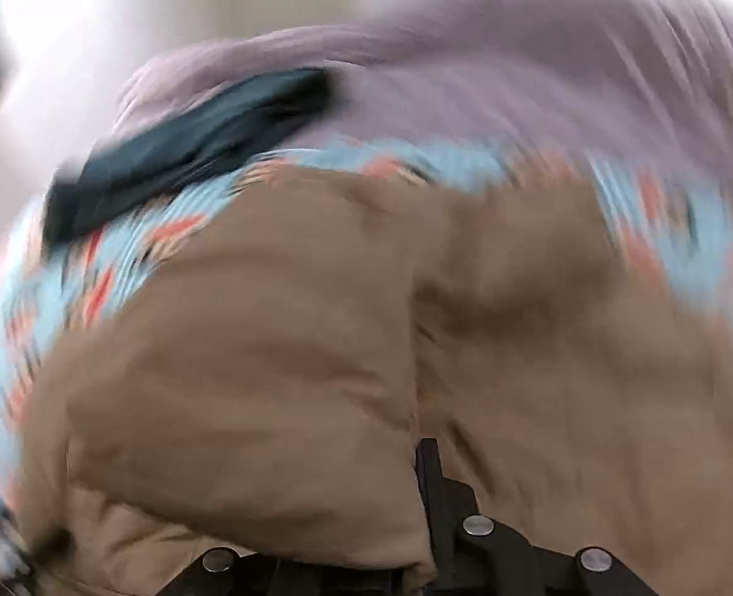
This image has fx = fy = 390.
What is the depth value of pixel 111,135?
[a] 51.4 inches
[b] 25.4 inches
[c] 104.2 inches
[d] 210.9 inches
[b]
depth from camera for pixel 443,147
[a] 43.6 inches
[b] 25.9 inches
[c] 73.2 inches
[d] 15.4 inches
[d]
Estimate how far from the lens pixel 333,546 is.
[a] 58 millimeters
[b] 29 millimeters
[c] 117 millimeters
[a]
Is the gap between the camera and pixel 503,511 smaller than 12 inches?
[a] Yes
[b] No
[a]
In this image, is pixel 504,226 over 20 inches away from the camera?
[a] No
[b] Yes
[a]
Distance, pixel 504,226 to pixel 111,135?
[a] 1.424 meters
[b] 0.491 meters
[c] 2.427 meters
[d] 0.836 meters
[d]
